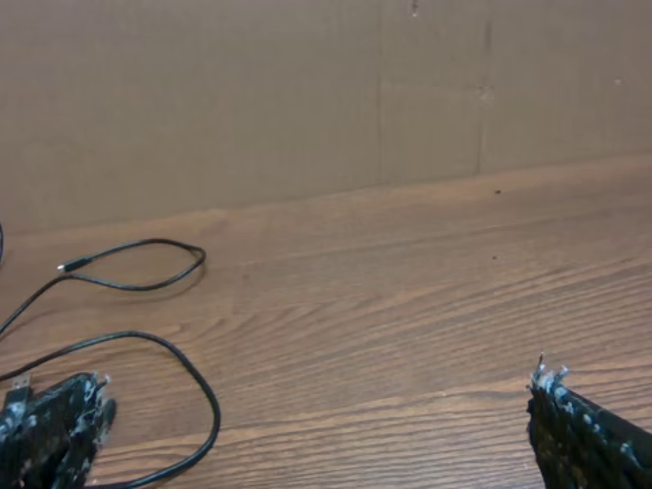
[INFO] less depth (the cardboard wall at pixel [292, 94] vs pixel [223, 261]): Pixel [223, 261].
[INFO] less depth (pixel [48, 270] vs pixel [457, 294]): Pixel [457, 294].
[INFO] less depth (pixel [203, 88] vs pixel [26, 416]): Pixel [26, 416].
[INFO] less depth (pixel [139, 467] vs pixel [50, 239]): Pixel [139, 467].
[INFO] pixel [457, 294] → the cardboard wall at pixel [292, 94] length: 33 centimetres.
